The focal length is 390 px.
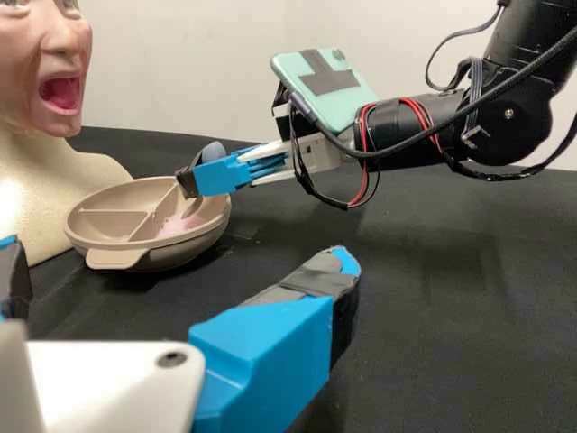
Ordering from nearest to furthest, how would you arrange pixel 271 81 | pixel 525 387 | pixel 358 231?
1. pixel 525 387
2. pixel 358 231
3. pixel 271 81

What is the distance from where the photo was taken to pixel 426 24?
0.607 metres

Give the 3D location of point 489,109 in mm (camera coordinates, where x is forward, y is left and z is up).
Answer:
(280, -142, 76)

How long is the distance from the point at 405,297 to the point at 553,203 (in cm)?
29.6

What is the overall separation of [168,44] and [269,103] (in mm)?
224

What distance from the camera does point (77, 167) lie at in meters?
0.494

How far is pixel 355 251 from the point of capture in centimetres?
43.1

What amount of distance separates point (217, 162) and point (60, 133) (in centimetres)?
16.7

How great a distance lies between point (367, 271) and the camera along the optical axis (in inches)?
15.67

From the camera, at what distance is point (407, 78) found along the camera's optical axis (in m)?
0.641

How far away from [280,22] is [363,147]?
0.452 meters

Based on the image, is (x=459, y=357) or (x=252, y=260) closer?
(x=459, y=357)

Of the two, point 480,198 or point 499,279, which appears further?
point 480,198

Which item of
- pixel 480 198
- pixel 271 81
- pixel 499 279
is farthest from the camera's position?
pixel 271 81

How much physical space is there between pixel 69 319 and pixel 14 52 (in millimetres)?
237

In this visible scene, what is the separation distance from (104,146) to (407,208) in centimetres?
57.0

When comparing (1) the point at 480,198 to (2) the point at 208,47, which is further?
(2) the point at 208,47

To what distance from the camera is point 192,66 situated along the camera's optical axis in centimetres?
74.7

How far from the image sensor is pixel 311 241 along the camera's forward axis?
450 mm

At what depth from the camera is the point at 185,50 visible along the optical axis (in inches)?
29.17

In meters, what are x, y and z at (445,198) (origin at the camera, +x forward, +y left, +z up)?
(0.534, -0.212, 0.026)

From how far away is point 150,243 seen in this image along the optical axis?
361mm

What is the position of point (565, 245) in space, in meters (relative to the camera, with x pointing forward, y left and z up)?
(0.432, -0.301, -0.031)
